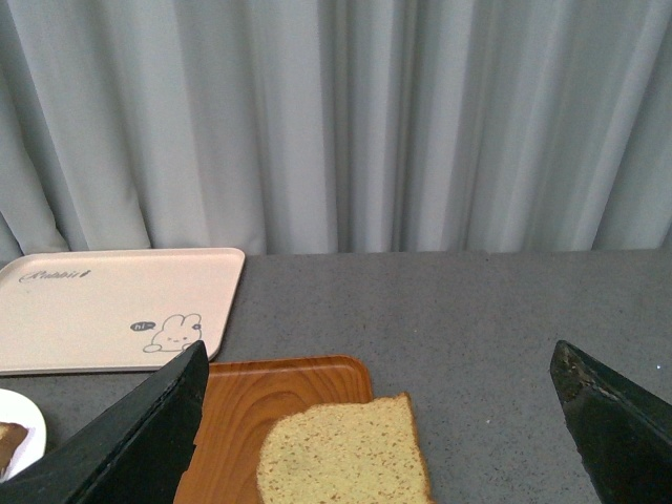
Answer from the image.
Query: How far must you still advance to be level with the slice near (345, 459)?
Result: 0.147 m.
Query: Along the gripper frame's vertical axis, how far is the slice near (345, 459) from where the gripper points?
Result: Down by 0.260 m.
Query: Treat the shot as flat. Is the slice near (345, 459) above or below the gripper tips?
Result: Below.
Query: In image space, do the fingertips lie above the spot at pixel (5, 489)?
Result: Yes.
